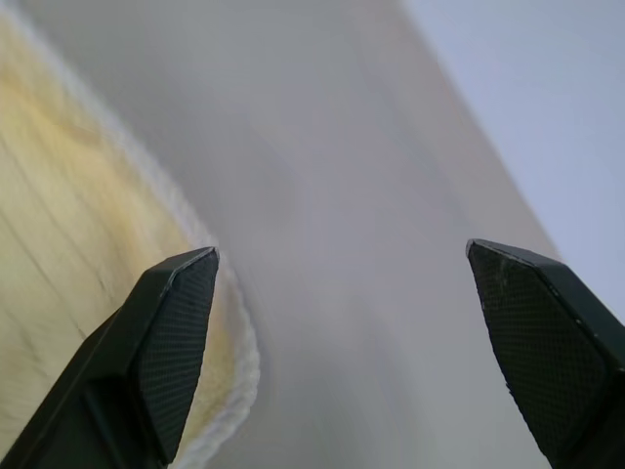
Pixel (x=153, y=447) is how far from the camera (inches)? 2.6 inches
what is distance of pixel (x=560, y=421) to the camera
Measure in inches. 2.6 inches
Pixel (x=168, y=275) — depth (inches)? 3.0 inches
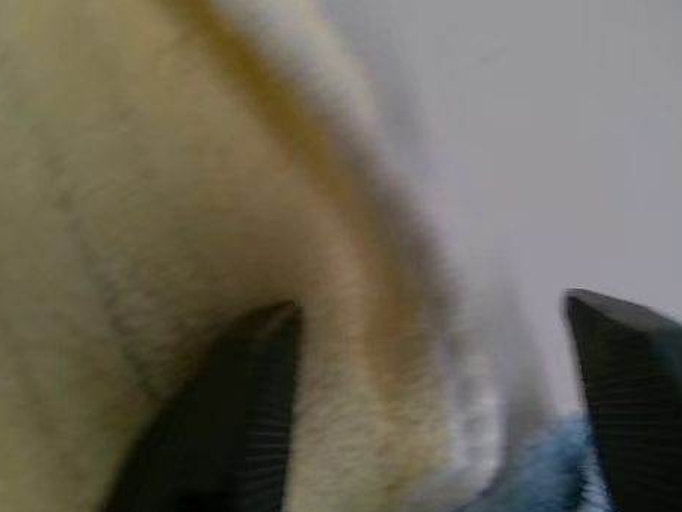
Pixel (x=275, y=496) is how far from the camera (inches)? 3.0 inches
what is distance of pixel (x=246, y=241) to the camera
Measure in inches. 3.6 inches
Pixel (x=68, y=453) — depth (inches)? 3.0 inches
